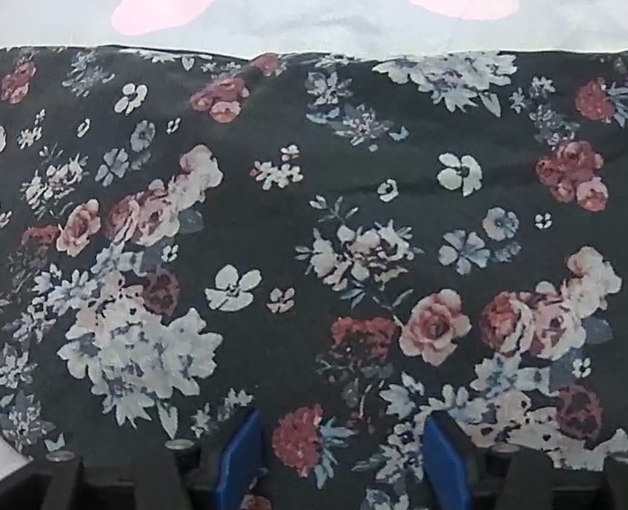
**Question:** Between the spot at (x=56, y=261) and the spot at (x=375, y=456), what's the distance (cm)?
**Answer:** Roughly 14.2 cm

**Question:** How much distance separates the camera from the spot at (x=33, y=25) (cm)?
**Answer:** Roughly 32.7 cm

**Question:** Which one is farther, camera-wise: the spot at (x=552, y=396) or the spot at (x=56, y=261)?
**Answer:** The spot at (x=56, y=261)

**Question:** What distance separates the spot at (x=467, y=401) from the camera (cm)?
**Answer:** Roughly 15.5 cm

